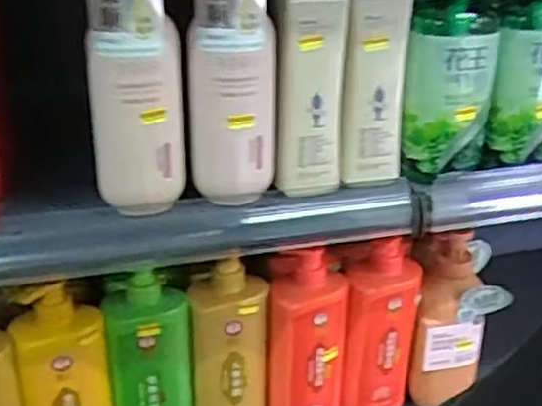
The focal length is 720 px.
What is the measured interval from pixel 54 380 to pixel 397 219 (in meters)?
0.371

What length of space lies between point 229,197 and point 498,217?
28.7cm

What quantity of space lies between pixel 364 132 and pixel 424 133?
6.4 cm

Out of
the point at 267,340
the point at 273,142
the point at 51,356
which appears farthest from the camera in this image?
the point at 267,340

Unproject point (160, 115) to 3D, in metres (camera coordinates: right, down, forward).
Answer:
(-0.090, -0.072, 0.595)

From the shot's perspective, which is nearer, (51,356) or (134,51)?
(134,51)

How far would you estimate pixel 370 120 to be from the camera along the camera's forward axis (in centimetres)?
67.6

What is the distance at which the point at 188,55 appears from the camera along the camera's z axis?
0.595m

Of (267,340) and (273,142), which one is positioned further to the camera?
(267,340)

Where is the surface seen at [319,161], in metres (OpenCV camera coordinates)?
(0.046, -0.039, 0.671)

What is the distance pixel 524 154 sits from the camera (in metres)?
0.739

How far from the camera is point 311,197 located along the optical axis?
2.253 feet

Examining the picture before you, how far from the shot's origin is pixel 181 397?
788mm

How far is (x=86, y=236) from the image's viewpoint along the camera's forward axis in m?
0.632

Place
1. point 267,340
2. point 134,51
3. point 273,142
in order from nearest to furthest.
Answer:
point 134,51 < point 273,142 < point 267,340

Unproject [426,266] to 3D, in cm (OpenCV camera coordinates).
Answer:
(18.7, 7.6, 86.3)

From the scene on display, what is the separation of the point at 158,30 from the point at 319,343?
15.61 inches

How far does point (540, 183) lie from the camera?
75.1cm

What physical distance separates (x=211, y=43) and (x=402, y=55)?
19.1 centimetres

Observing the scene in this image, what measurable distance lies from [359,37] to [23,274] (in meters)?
0.356

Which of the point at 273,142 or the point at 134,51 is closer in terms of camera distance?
the point at 134,51

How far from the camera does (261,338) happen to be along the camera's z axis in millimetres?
786

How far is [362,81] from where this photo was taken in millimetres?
659
